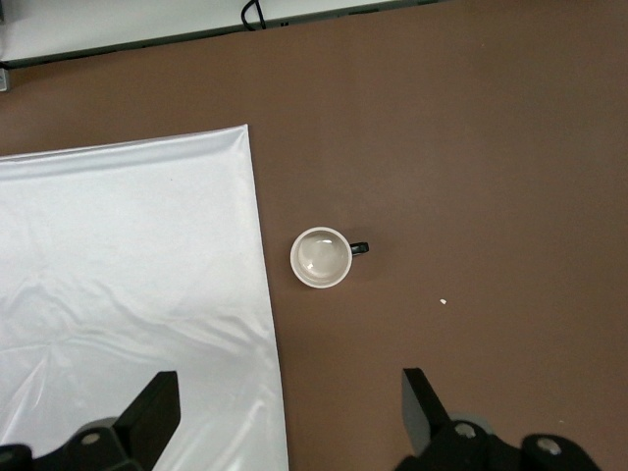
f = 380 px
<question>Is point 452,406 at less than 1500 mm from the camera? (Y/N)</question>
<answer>Y</answer>
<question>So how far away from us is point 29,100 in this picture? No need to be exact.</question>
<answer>Its depth is about 687 mm.</answer>
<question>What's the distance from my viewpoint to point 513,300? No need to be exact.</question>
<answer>Approximately 664 mm.</answer>
